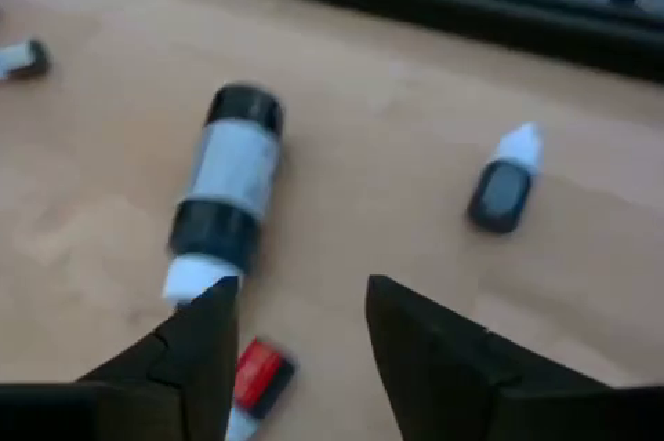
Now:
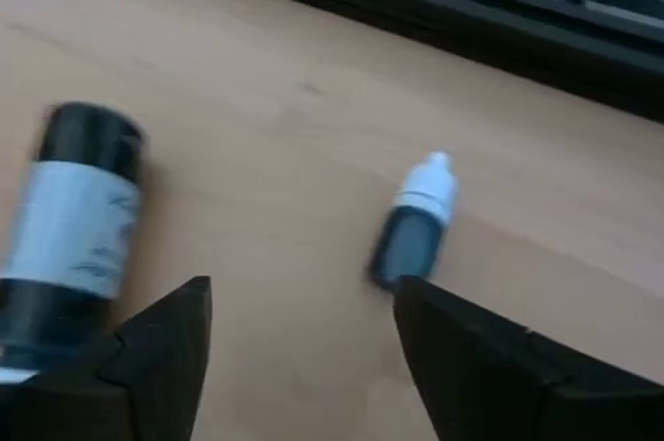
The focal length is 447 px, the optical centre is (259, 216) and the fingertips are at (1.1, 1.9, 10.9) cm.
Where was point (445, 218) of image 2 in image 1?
[533, 168]
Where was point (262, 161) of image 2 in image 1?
[375, 138]
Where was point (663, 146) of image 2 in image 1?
out of view
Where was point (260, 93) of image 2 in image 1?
[369, 89]
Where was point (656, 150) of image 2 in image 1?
out of view
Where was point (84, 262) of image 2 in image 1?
[245, 193]
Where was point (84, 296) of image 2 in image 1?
[246, 217]
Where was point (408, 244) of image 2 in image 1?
[503, 185]
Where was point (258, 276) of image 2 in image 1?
[375, 218]
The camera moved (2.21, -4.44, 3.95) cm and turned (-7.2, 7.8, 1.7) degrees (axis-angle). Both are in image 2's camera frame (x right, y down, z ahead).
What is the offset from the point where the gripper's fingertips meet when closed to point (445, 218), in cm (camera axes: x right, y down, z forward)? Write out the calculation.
In image 1: (533, 168)
Lens distortion: small
Corrected for the turn = (533, 168) rotated by (7.2, -7.8, -1.7) degrees = (458, 109)
Parallax in y = 109 - 218 = -109 px
Pixels from centre = 109 - 216 = -107 px
Depth = (focal length * move down - pixels from centre * move ahead) / parallax = (447 * (-4.44) - (-107) * 3.95) / (-109) = (-1984.68 - (-422.65)) / (-109) = -1562.03 / (-109) = 14.3 cm
Right of the camera = (x - centre x) * depth / focal length = (445 - 259) * 14.3 / 447 = 6.0 cm
Down from the camera = (y - centre y) * depth / focal length = (218 - 216) * 14.3 / 447 = 0.1 cm
Offset = (right, down, depth) - fingertips = (6.0, 0.1, 14.3) - (1.1, 1.9, 10.9) = (4.9, -1.8, 3.4) cm
Would the fingertips close on that exact spot? no
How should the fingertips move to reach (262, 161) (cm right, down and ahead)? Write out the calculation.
In image 1: (375, 138)
Lens distortion: small
Corrected for the turn = (375, 138) rotated by (7.2, -7.8, -1.7) degrees = (311, 79)
Parallax in y = 79 - 161 = -82 px
Pixels from centre = 79 - 216 = -137 px
Depth = (focal length * move down - pixels from centre * move ahead) / parallax = (447 * (-4.44) - (-137) * 3.95) / (-82) = (-1984.68 - (-541.15)) / (-82) = -1443.53 / (-82) = 17.6 cm
Right of the camera = (x - centre x) * depth / focal length = (262 - 259) * 17.6 / 447 = 0.1 cm
Down from the camera = (y - centre y) * depth / focal length = (161 - 216) * 17.6 / 447 = -2.2 cm
Offset = (right, down, depth) - fingertips = (0.1, -2.2, 17.6) - (1.1, 1.9, 10.9) = (-1.0, -4.1, 6.7) cm
Would the fingertips close on that exact spot? no
